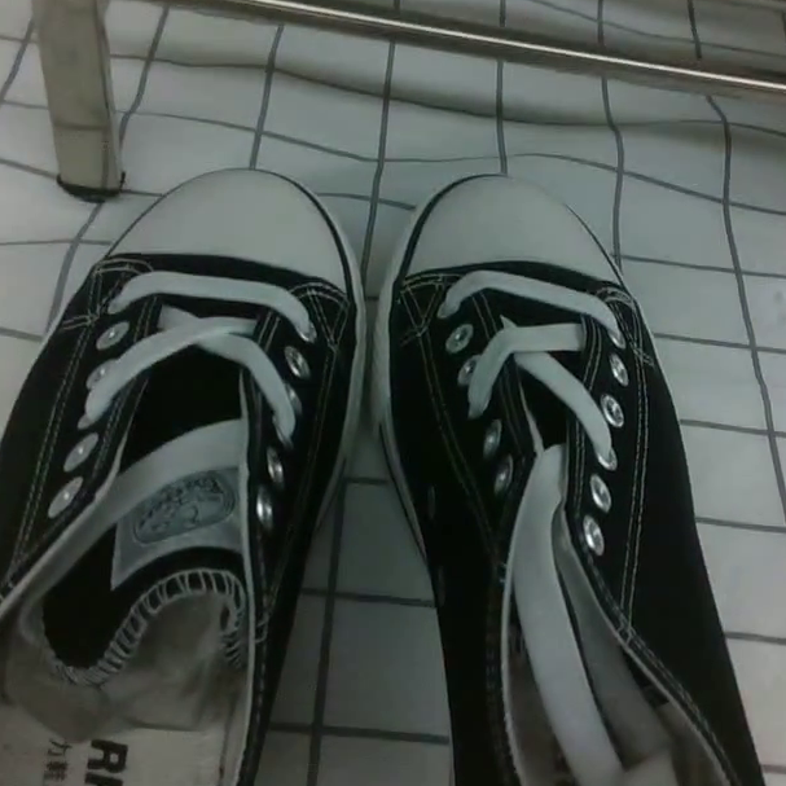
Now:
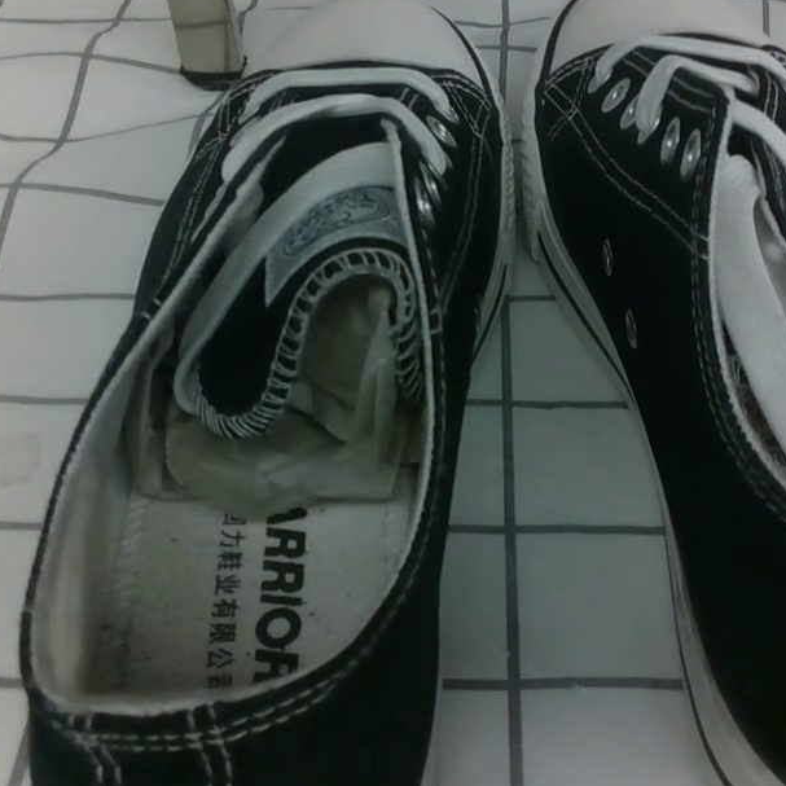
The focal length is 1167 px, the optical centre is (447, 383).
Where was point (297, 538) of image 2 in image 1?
[119, 751]
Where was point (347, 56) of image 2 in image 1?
[217, 251]
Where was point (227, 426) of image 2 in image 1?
[65, 673]
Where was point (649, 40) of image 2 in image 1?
[496, 281]
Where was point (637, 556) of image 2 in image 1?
[425, 766]
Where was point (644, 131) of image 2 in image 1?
[474, 407]
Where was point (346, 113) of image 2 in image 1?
[208, 351]
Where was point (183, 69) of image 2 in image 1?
[59, 177]
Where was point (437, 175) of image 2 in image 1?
[284, 443]
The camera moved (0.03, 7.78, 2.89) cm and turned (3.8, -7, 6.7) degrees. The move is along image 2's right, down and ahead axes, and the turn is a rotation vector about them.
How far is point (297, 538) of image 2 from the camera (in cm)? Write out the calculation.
Match in image 1: (119, 751)
Lens distortion: small
With the camera's turn undone = (119, 751) rotated by (-3.8, 7, -6.7) degrees = (311, 856)
Shift in y = 856 - 538 = 318 px
Pixels from centre = 856 - 383 = 473 px
Depth = (focal length * move down - pixels from centre * move ahead) / shift = (1167 * 7.78 - 473 * 2.89) / 318 = (9079.26 - 1366.97) / 318 = 7712.29 / 318 = 24.3 cm
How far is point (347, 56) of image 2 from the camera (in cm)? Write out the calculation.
Match in image 1: (217, 251)
Lens distortion: small
With the camera's turn undone = (217, 251) rotated by (-3.8, 7, -6.7) degrees = (354, 349)
Shift in y = 349 - 56 = 293 px
Pixels from centre = 349 - 383 = -34 px
Depth = (focal length * move down - pixels from centre * move ahead) / shift = (1167 * 7.78 - (-34) * 2.89) / 293 = (9079.26 - (-98.26)) / 293 = 9177.52 / 293 = 31.3 cm
